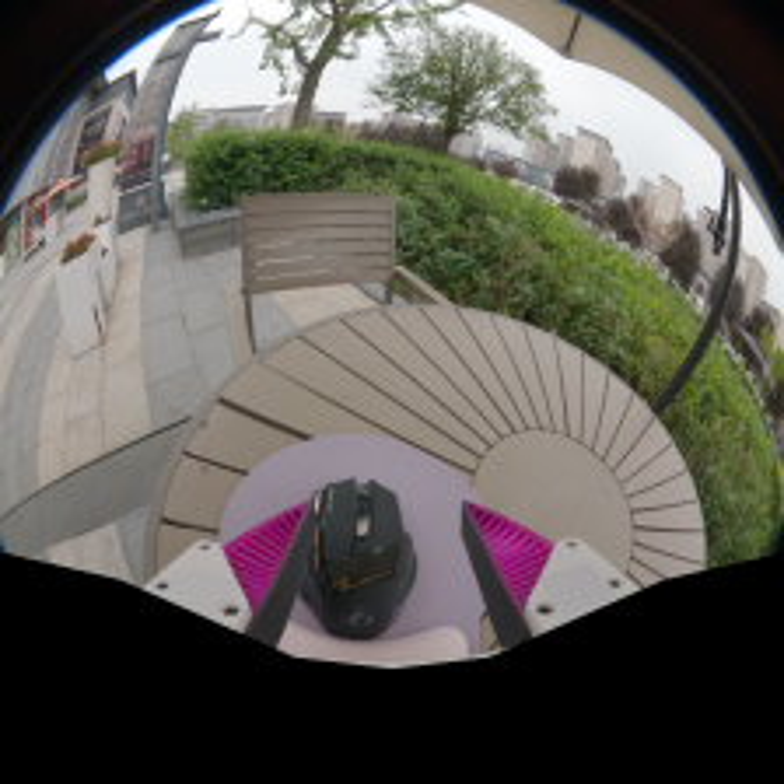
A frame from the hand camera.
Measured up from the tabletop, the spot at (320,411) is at zero millimetres.
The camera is two hundred forty-five millimetres above the tabletop.
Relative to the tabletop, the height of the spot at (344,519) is forty-eight millimetres.
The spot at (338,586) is forty-five millimetres above the tabletop.
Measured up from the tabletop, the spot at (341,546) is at fifty-one millimetres.
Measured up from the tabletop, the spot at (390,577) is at forty-four millimetres.
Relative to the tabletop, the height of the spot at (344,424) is zero millimetres.
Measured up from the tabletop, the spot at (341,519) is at forty-seven millimetres.
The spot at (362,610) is thirty-nine millimetres above the tabletop.
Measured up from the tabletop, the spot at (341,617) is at thirty-five millimetres.
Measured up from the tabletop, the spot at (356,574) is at forty-nine millimetres.
